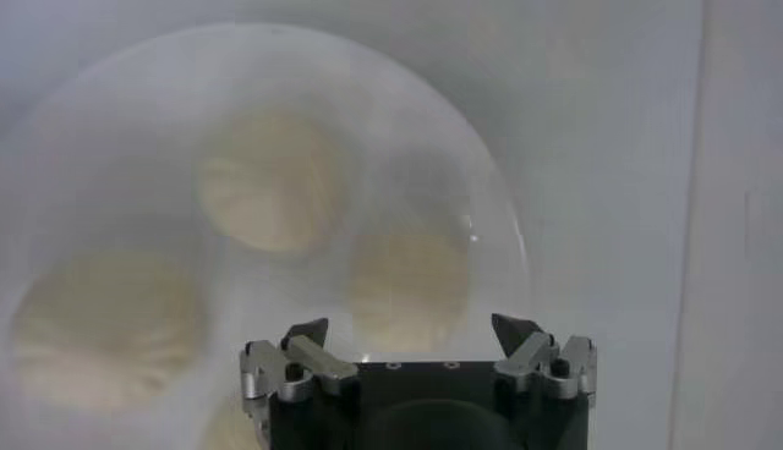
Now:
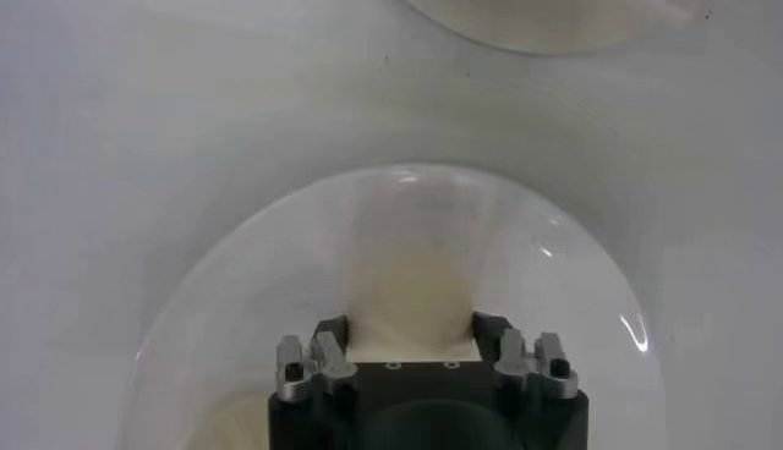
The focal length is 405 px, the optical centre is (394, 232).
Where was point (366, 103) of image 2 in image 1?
out of view
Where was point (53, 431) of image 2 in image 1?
out of view
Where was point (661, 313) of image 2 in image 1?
[532, 198]
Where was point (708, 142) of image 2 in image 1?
[571, 43]
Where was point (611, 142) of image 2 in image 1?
[481, 34]
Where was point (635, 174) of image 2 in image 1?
[504, 66]
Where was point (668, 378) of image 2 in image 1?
[540, 259]
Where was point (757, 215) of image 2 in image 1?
[616, 114]
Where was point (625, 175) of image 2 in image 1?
[495, 66]
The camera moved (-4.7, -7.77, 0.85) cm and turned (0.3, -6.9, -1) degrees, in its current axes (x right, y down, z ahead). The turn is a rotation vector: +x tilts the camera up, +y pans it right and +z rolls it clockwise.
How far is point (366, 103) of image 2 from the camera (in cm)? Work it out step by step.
Same point in image 1: out of view, so can't triangulate
Depth: about 24.0 cm
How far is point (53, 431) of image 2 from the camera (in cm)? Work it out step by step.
Same point in image 1: out of view, so can't triangulate
Depth: about 21.4 cm
